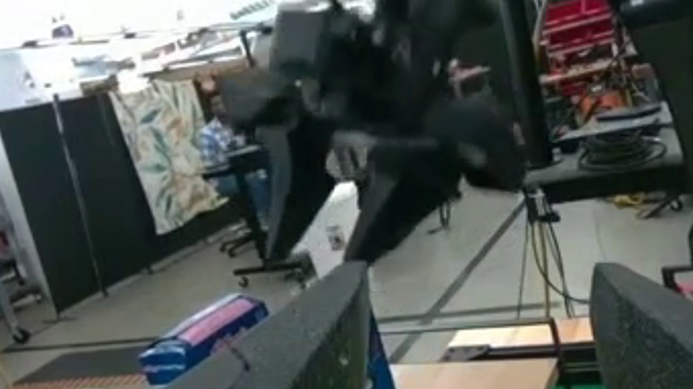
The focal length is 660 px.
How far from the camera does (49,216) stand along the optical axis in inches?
208.98

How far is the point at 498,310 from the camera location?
3.06m

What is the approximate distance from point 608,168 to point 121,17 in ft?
16.97

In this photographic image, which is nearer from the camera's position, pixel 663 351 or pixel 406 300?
pixel 663 351

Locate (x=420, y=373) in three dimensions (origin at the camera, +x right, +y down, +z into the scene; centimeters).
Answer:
(6.3, 14.7, 54.3)

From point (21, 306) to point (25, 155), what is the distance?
1166mm

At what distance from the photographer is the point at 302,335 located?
0.08m

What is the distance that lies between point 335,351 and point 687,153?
612 mm

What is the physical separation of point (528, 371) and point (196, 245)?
19.097 ft

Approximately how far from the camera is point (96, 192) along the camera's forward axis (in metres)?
5.52

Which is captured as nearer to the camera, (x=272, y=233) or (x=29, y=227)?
(x=272, y=233)

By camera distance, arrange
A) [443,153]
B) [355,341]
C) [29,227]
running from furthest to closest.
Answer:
[29,227], [443,153], [355,341]

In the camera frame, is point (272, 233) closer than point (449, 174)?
No

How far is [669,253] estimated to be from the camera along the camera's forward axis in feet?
9.75

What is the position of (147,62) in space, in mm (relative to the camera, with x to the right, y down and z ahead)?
(-1625, -1104, 5662)

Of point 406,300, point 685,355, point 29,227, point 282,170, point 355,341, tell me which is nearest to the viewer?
point 685,355

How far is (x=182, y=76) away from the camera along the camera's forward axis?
5.76 meters

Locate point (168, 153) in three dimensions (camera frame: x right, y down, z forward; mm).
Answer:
(-1481, -349, 5774)

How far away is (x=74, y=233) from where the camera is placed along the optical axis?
17.771 ft

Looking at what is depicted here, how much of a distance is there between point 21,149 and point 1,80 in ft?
1.76

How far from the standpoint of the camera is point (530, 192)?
1.20m

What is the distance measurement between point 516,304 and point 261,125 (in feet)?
9.36

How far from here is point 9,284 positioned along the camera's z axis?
5297mm
